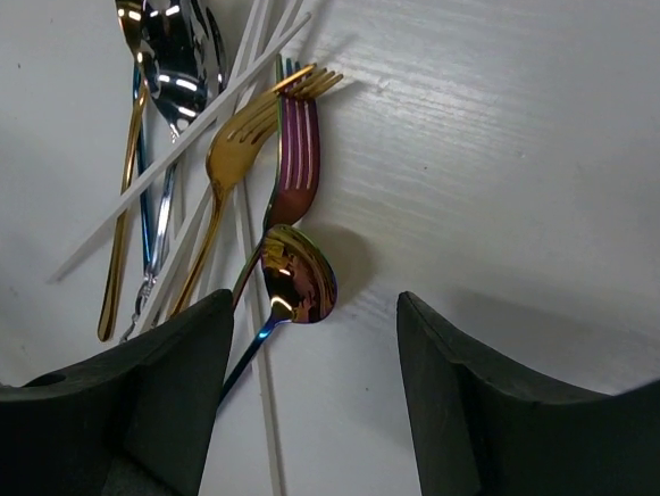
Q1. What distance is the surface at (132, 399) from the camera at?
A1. The camera is 7.4 cm from the surface at (132, 399).

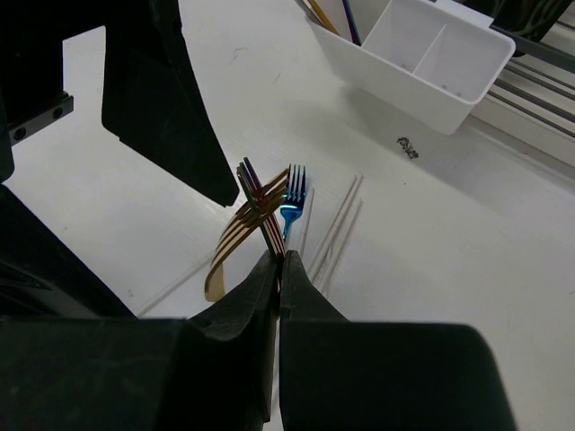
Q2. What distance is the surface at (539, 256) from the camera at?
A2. The camera is 33.5 cm from the surface at (539, 256).

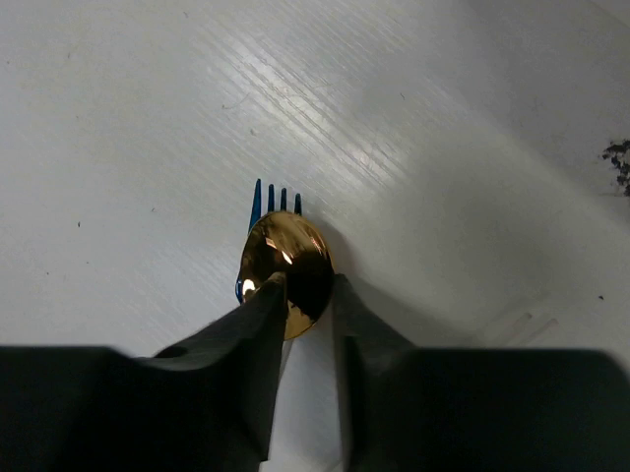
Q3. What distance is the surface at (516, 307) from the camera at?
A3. The camera is 13.8 cm from the surface at (516, 307).

